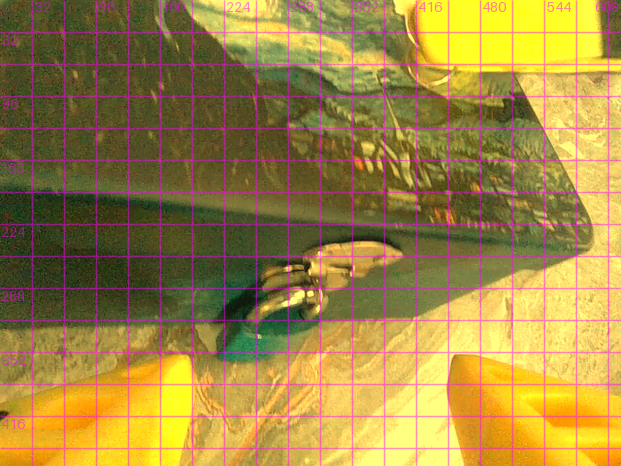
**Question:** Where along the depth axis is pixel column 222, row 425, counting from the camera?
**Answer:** 11 cm

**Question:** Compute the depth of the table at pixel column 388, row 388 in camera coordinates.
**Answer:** 14 cm

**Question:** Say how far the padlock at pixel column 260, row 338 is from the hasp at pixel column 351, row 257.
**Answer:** 4 cm

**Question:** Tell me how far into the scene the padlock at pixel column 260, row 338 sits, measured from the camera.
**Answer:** 10 cm

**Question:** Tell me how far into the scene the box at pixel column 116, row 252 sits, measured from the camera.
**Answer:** 7 cm

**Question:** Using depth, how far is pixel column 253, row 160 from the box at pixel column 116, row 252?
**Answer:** 3 cm

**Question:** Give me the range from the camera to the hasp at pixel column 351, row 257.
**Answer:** 8 cm

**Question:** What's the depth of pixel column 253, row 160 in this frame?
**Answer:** 6 cm

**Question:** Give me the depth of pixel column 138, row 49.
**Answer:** 6 cm

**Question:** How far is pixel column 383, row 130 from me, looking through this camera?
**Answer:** 9 cm

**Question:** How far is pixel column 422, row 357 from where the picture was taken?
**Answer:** 16 cm

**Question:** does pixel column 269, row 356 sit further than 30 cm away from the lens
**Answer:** no

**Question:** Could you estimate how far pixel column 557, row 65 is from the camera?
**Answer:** 9 cm

